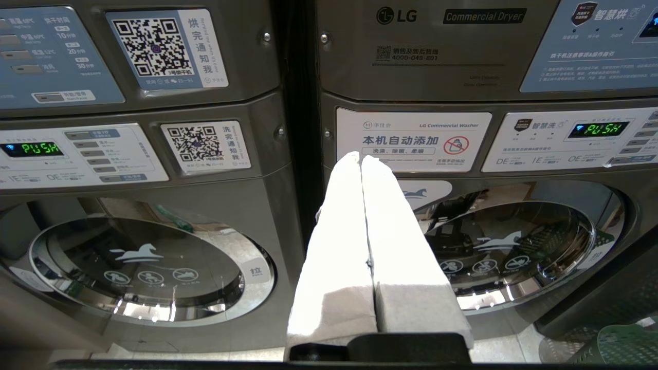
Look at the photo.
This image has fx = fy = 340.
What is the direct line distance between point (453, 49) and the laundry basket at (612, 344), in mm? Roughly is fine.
1057 mm
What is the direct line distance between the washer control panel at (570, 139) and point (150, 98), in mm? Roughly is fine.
537 mm
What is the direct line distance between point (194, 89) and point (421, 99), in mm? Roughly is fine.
265 mm
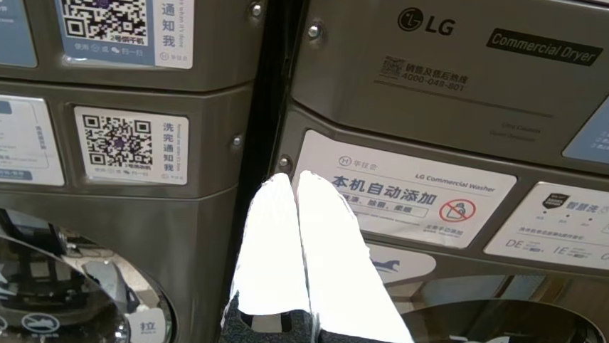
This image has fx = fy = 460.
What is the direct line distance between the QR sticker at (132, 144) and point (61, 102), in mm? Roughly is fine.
73 mm
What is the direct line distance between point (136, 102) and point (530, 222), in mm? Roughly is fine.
394 mm
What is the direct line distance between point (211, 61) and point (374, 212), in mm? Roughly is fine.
216 mm
